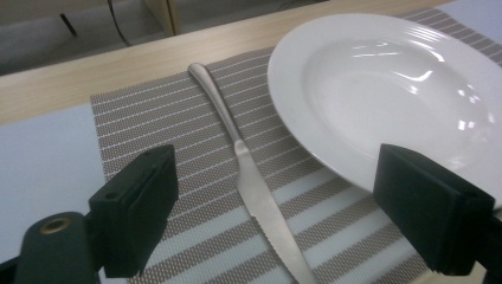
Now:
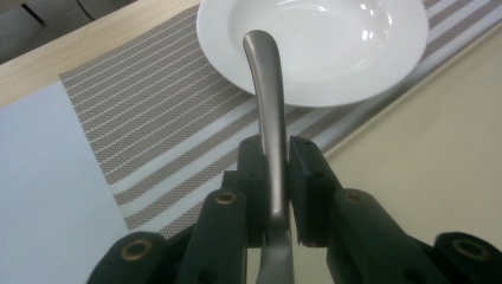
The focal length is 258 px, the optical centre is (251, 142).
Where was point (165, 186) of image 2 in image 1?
[199, 274]
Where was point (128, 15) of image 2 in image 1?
[177, 45]
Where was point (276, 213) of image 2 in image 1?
out of view
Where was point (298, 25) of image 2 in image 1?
[374, 93]
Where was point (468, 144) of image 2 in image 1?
out of view
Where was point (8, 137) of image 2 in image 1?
[7, 163]
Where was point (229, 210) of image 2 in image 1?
on the gripper
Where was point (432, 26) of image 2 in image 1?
out of view
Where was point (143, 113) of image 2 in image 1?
[183, 163]
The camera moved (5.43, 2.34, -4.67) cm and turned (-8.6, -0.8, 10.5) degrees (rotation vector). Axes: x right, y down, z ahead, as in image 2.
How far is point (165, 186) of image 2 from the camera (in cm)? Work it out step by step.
Match in image 1: (199, 274)
Lens distortion: small
With the camera's turn undone = (199, 274) rotated by (8.6, 0.8, -10.5) degrees = (226, 235)
Shift in x = 226 − 165 = 61 px
Pixels from centre = 226 − 251 = -25 px
Depth = (focal length × move right − pixels from centre × move ahead) ÷ shift = (258 × 5.43 − (-25) × (-4.67)) ÷ 61 = (1400.94 − 116.75) ÷ 61 = 1284.19 ÷ 61 = 21.1 cm
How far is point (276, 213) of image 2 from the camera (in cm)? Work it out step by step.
Match in image 1: out of view, so can't triangulate
Depth by eye ≈ 8.7 cm
